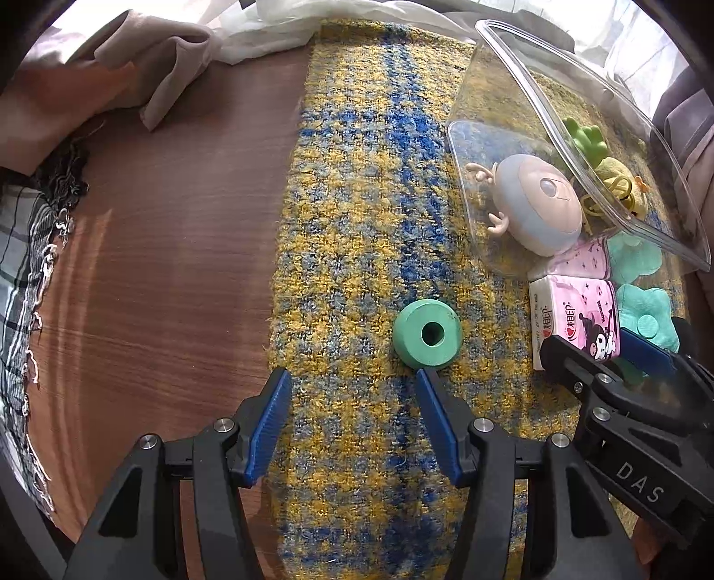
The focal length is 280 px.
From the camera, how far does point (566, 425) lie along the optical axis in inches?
4.87

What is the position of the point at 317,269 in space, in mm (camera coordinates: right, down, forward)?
(-19, -15, 133)

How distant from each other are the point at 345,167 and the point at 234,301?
9.7 cm

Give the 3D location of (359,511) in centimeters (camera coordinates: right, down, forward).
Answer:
(0.2, 11.0, 11.1)

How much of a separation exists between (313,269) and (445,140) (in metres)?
0.126

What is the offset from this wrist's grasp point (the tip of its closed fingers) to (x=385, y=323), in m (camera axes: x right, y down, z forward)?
(0.014, -0.023, 0.000)

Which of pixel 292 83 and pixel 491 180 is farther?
pixel 292 83

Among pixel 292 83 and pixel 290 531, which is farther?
pixel 292 83

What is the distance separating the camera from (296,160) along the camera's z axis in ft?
0.475

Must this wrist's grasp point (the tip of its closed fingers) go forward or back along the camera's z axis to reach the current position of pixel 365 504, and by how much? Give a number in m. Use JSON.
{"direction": "back", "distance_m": 0.019}

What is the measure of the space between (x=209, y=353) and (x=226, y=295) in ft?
0.105

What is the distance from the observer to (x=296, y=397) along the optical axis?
12.2cm

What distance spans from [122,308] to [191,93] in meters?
0.200

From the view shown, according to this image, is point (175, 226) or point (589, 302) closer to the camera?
point (589, 302)

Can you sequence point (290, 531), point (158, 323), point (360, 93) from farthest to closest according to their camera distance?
1. point (360, 93)
2. point (158, 323)
3. point (290, 531)

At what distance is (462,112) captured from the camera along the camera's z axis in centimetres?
16.3

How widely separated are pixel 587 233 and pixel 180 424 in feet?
0.963

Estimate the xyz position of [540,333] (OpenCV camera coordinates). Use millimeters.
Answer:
(103, 19, 128)

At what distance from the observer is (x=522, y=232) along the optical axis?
127mm

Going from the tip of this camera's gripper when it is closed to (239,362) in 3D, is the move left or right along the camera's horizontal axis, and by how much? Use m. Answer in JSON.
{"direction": "left", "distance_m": 0.058}

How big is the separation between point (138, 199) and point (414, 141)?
198mm

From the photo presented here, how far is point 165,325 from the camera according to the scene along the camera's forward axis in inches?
5.04

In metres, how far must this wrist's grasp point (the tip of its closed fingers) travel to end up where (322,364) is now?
0.017

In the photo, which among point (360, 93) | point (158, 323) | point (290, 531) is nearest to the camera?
point (290, 531)

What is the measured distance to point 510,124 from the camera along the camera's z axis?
16.6 cm

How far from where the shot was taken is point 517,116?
169 mm

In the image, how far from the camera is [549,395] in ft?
0.417
